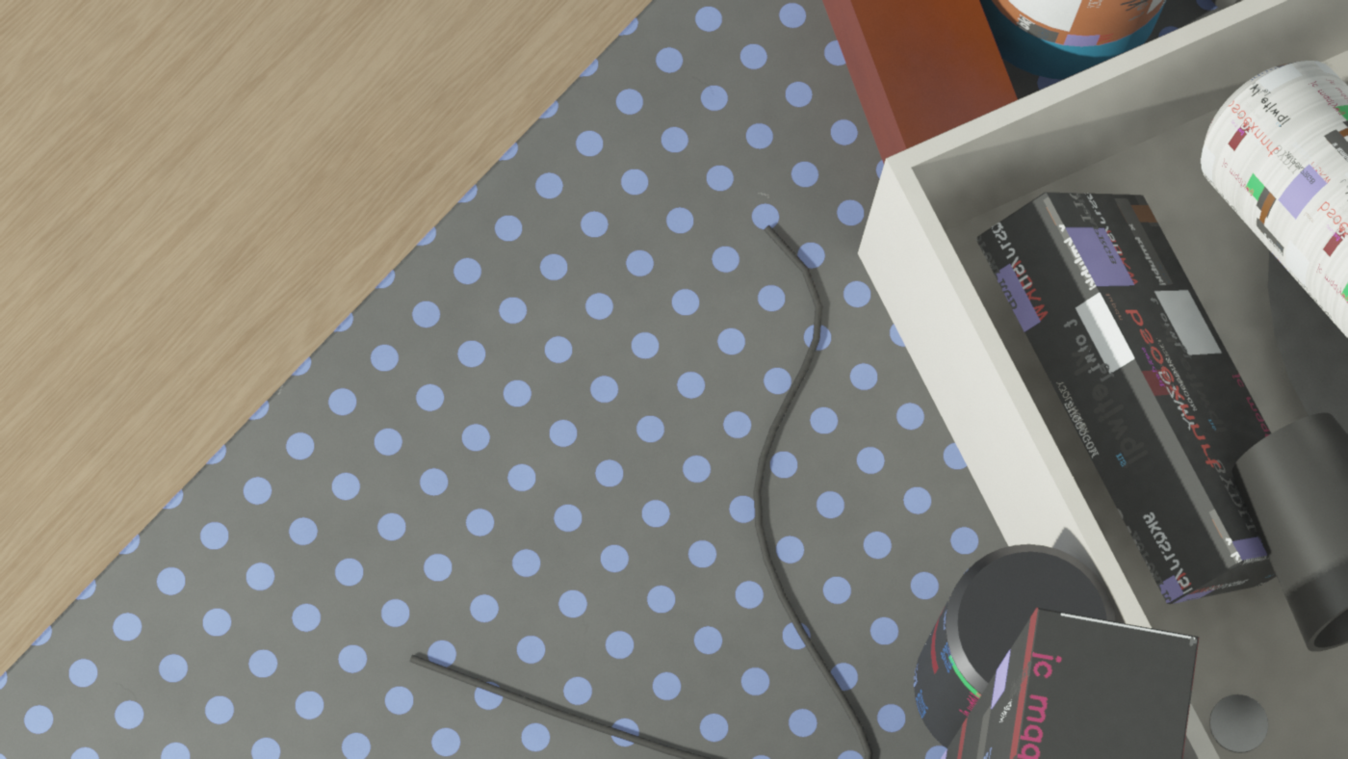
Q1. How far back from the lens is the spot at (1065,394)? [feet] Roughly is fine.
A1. 5 ft

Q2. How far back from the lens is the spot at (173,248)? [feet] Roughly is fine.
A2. 8 ft

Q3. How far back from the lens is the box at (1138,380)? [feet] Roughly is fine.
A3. 5 ft

